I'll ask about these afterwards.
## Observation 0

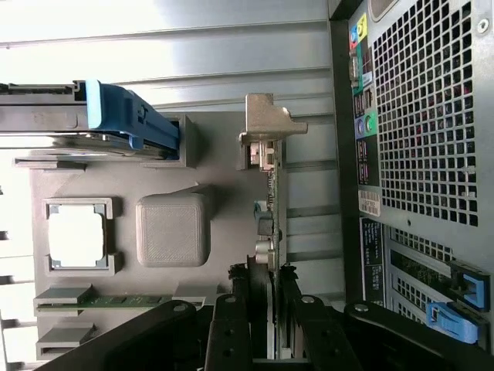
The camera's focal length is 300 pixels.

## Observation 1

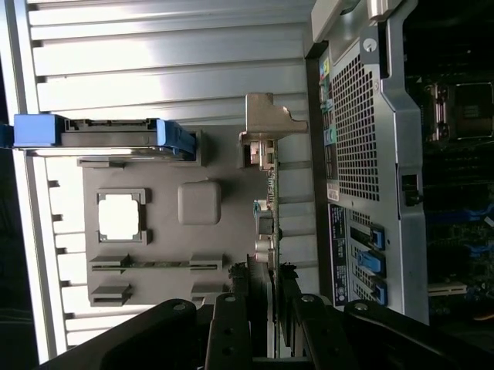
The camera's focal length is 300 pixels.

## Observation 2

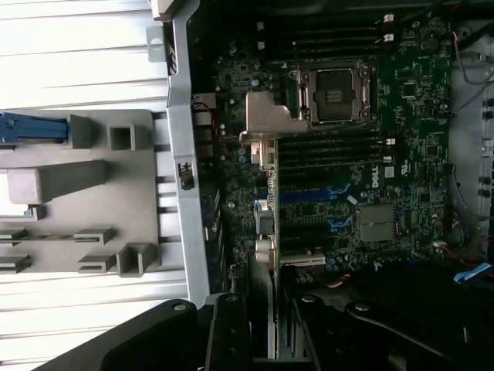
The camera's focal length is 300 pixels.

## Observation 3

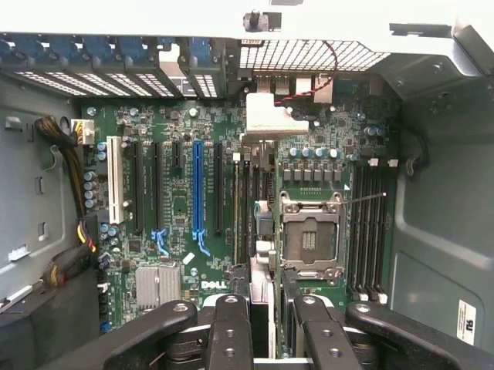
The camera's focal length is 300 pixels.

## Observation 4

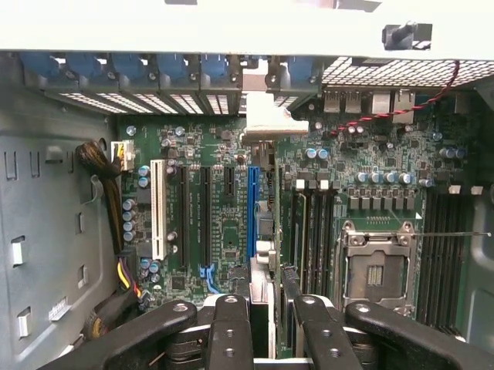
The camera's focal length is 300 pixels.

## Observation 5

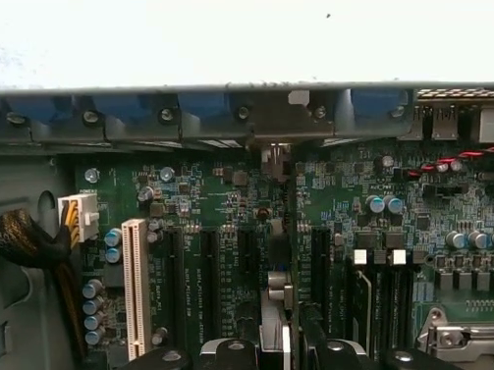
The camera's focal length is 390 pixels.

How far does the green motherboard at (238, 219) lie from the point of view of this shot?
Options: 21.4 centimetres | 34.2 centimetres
21.4 centimetres
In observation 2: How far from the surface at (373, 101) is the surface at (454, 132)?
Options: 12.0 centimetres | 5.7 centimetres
12.0 centimetres
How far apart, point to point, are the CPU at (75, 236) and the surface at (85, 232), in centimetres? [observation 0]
0.8 centimetres
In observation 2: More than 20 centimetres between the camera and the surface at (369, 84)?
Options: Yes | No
Yes
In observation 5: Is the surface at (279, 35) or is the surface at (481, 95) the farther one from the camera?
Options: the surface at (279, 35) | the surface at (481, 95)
the surface at (481, 95)
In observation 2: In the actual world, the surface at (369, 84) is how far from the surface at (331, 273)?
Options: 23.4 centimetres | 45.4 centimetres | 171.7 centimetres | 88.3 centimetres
23.4 centimetres
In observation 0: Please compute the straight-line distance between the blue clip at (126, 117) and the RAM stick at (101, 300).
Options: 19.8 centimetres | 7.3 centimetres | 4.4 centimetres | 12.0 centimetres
19.8 centimetres
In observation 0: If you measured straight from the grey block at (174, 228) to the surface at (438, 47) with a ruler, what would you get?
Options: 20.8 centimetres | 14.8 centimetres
14.8 centimetres
